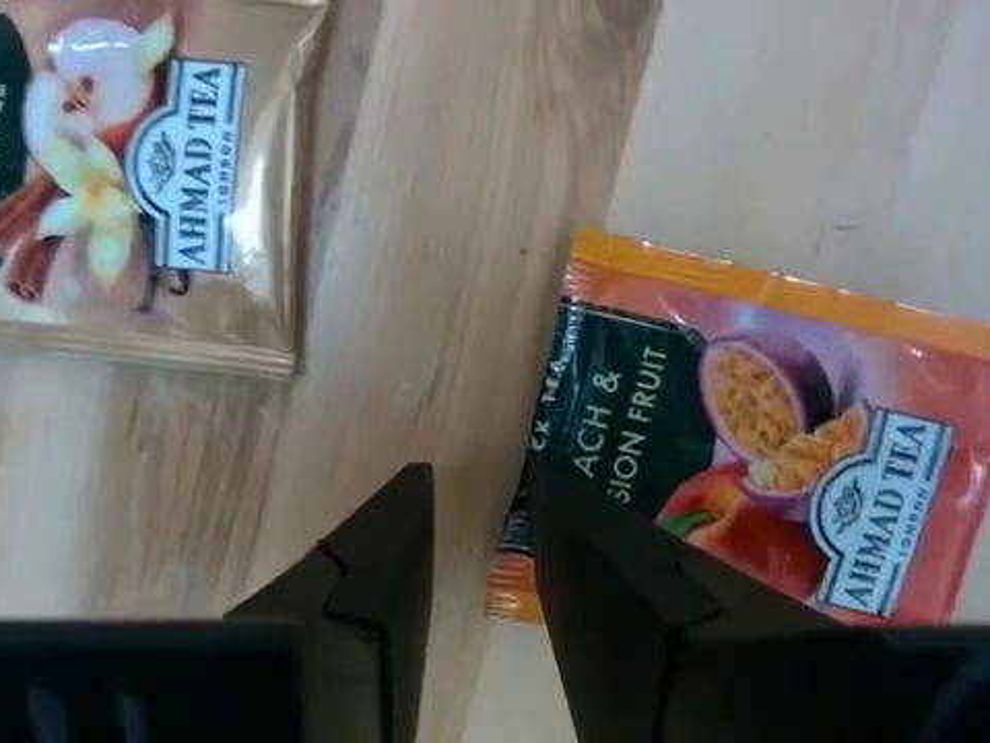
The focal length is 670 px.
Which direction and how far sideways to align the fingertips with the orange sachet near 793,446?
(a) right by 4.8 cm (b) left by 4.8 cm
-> (a)
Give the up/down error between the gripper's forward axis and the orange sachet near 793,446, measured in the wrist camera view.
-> up by 0.9 cm
